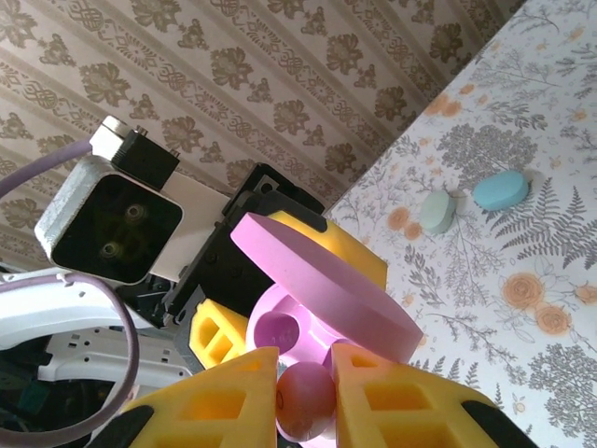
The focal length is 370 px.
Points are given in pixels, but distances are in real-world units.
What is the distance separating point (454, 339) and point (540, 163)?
237mm

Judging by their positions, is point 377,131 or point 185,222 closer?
point 185,222

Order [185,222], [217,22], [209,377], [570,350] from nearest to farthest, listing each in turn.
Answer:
1. [209,377]
2. [185,222]
3. [570,350]
4. [217,22]

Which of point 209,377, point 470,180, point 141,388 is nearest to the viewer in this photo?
point 209,377

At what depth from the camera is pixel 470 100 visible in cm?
57.3

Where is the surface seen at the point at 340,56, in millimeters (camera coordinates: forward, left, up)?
(629, -69, 290)

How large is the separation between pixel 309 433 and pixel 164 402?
0.033 meters

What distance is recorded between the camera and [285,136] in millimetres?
686

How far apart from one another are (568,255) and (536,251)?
1.19 inches

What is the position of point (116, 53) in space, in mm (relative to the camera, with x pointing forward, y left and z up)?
(543, 279, 256)

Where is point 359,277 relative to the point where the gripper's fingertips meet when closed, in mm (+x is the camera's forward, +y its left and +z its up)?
(1, -14, 22)

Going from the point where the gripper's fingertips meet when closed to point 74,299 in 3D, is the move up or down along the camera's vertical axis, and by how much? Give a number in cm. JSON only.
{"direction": "down", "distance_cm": 2.9}

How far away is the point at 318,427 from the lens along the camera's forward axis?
3.14 inches

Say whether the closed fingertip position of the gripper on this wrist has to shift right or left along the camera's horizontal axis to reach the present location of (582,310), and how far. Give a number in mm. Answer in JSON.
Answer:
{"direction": "right", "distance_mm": 267}

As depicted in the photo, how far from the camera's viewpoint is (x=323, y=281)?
7.7cm

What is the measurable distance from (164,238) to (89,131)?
0.545 meters

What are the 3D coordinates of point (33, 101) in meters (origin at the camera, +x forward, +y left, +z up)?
(0.548, 0.409, 0.186)

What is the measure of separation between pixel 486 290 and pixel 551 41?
1.226 feet

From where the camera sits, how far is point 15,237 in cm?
65.5

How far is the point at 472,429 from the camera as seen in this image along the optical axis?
55 mm

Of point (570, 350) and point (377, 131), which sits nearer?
point (570, 350)

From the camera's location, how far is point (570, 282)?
1.184 feet

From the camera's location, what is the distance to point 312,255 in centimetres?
8.9

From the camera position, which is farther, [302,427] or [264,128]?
[264,128]

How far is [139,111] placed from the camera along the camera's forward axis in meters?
0.596

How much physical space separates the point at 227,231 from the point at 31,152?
590mm

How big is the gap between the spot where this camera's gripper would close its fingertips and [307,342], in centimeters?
1.9
